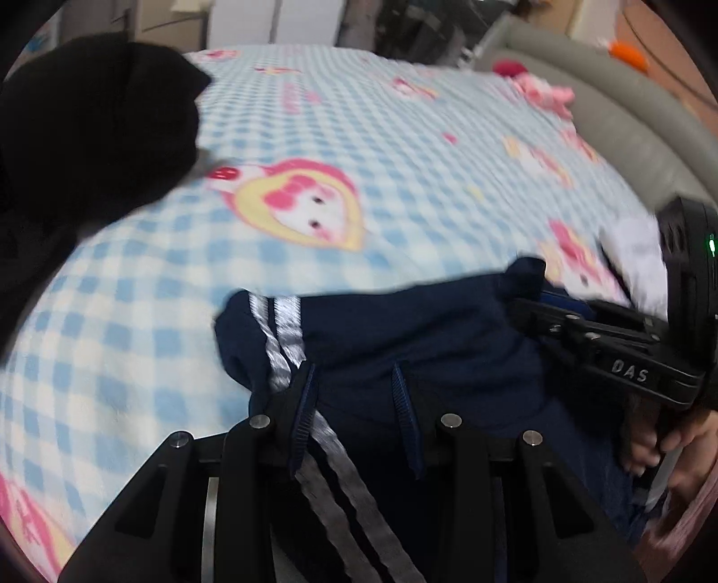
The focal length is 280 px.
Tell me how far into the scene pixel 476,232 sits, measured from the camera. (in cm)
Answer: Roughly 21.0cm from the viewpoint.
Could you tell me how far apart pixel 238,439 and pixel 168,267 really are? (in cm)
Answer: ~10.6cm
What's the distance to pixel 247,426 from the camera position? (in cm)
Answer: 7.2cm from the camera.
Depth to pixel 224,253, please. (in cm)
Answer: 13.5cm, roughly.
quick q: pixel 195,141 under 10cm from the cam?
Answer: no
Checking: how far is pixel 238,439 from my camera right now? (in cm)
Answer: Pixel 238,439 sits about 6.6cm away.
